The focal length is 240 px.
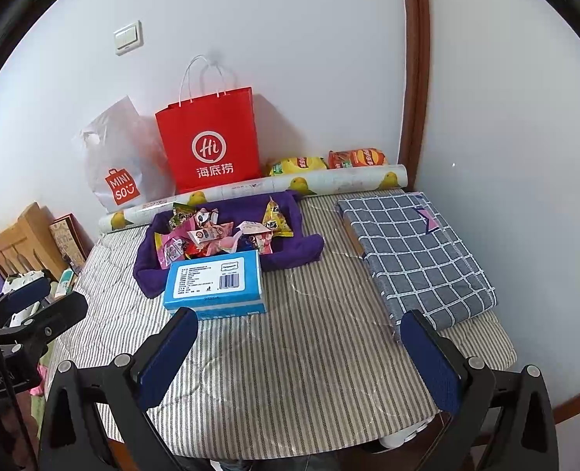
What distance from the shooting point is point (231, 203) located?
552mm

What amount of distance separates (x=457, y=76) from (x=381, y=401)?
0.70 m

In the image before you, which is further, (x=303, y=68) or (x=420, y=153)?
(x=420, y=153)

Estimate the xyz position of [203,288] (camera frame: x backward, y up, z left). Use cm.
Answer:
(-32.9, -7.7, 12.7)

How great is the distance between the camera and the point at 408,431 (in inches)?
8.09

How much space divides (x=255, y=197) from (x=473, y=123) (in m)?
0.56

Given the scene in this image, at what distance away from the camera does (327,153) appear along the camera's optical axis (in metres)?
0.69

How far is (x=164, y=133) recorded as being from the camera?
47.2 centimetres

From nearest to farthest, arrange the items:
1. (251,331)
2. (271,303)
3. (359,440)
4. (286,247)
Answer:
(359,440)
(251,331)
(271,303)
(286,247)

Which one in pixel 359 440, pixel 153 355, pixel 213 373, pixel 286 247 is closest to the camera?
pixel 153 355

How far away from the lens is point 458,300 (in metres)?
0.31

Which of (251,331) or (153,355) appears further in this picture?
(251,331)

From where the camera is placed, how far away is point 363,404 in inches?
9.50

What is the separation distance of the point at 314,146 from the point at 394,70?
1.145ft

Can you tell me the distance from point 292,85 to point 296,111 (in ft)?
0.25

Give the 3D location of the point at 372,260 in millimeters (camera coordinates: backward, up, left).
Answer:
(-375, -41, -134)

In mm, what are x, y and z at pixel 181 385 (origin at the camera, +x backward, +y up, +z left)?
(-268, -212, 158)

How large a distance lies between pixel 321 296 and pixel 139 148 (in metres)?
0.53

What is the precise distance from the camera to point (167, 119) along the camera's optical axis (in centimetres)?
45.2

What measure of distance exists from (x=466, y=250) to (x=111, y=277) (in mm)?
765

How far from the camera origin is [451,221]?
56.3 centimetres

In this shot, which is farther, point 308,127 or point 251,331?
point 308,127

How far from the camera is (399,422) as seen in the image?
0.694 ft
